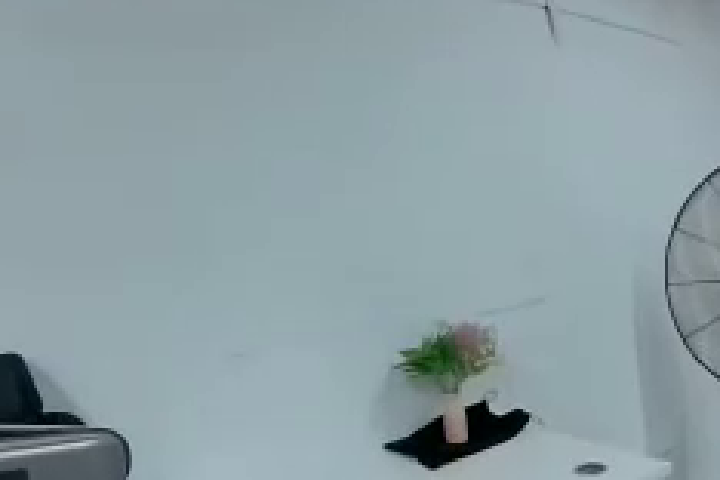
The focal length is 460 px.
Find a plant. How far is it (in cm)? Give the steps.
Position in the image: (453, 355)
Endpoints: (416, 380), (490, 329)
Size in the image = sqrt((490 - 416)**2 + (380 - 329)**2) = 90 px
Actual size ~ 22.1 cm
Depth = focal length * actual size / size in the image = 460 * 22.1 / 90 = 113.0 cm
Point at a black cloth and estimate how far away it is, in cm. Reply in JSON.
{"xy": [487, 432], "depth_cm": 113.0}
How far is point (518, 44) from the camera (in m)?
1.491
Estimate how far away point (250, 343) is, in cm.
109.1
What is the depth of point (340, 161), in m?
1.218
